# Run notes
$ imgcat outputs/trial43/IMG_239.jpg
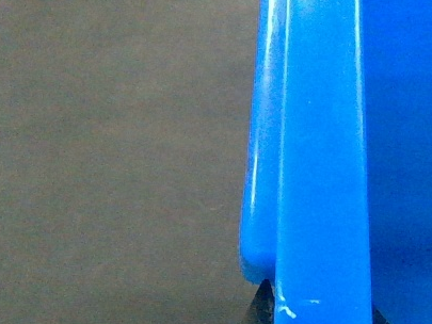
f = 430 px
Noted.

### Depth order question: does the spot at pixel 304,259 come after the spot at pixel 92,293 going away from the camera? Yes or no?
No.

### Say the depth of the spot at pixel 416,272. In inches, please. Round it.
8 inches.

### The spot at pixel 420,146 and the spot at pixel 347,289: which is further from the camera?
The spot at pixel 420,146.

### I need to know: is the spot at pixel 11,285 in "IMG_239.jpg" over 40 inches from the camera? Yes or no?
No.

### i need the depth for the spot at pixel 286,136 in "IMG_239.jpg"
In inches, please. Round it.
3 inches.

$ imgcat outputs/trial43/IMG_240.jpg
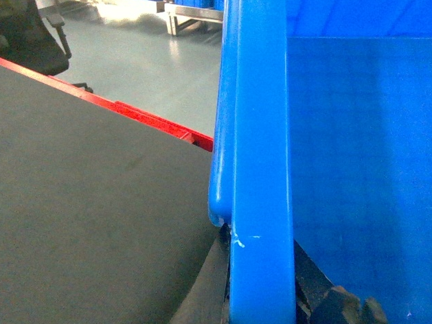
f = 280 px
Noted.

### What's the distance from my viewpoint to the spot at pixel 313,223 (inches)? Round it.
9 inches.

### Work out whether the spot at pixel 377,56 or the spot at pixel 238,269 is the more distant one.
The spot at pixel 377,56.

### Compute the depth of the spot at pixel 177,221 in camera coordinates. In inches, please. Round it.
16 inches.

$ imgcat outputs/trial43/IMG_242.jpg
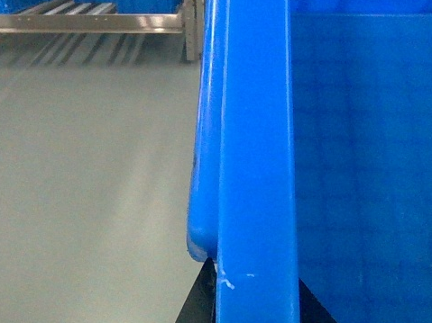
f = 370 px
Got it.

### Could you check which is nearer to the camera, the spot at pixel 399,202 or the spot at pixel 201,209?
The spot at pixel 201,209.

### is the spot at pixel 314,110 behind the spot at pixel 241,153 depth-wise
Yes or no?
Yes.

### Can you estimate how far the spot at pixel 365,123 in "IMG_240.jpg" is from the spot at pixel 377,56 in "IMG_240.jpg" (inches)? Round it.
3 inches.

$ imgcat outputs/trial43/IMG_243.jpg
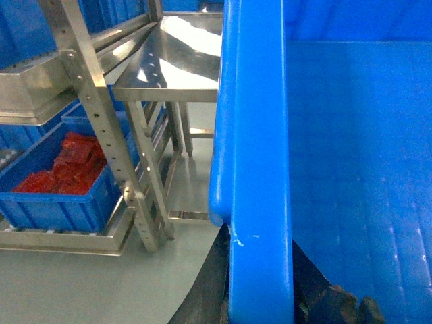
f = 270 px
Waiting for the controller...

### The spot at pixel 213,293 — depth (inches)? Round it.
3 inches.

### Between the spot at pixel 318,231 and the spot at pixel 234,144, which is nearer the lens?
The spot at pixel 234,144.

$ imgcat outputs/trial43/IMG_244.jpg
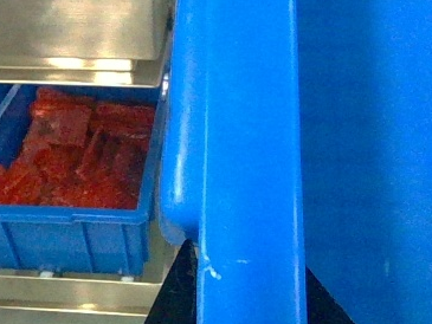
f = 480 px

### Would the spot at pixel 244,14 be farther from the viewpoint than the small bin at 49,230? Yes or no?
No.

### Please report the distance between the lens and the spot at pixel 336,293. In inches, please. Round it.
10 inches.

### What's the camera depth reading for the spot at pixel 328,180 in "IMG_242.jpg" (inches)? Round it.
9 inches.

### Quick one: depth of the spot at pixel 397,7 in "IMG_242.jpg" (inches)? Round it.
11 inches.

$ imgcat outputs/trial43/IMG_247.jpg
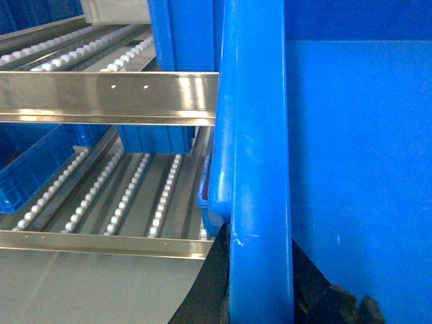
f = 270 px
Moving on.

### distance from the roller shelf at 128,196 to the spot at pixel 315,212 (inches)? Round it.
37 inches.

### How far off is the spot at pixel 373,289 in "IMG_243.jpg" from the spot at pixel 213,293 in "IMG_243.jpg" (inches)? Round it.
7 inches.

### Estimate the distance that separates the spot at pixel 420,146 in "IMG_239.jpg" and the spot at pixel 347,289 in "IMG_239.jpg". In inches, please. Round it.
8 inches.

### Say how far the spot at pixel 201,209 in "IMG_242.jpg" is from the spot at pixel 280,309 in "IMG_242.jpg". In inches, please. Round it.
1 inch.

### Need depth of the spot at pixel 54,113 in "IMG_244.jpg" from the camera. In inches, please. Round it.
41 inches.

